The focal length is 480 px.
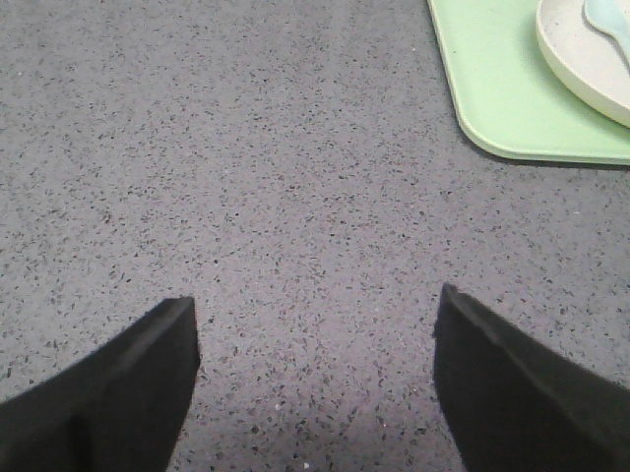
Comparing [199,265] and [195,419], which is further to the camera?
[199,265]

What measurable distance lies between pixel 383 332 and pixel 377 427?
0.04m

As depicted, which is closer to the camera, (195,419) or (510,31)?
(195,419)

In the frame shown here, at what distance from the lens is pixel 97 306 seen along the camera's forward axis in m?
0.23

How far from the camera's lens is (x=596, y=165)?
0.32 m

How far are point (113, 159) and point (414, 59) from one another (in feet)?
0.75

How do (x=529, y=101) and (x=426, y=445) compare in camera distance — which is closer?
(x=426, y=445)

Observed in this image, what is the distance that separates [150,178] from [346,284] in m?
0.13

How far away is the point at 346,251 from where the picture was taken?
263 millimetres

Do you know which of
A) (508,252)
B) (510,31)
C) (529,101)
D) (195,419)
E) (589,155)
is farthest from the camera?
(510,31)

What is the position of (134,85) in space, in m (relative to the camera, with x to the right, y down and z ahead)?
(-0.122, -0.087, 0.326)

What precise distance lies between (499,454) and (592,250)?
0.757 ft

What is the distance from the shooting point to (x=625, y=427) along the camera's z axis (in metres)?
0.07

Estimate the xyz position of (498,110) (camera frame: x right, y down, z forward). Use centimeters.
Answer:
(12.8, -7.3, 34.1)

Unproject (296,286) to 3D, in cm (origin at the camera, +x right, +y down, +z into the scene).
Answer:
(-1.0, 3.7, 24.7)

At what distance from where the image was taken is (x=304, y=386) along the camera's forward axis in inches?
8.62

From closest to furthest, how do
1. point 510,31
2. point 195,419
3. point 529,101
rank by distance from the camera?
point 195,419
point 529,101
point 510,31

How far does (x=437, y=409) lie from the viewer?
0.22 metres

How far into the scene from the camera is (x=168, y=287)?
0.24 m

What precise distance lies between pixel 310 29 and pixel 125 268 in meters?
0.24

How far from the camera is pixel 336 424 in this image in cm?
21.1

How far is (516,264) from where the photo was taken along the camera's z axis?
26.8cm

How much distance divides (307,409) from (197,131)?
18.2cm
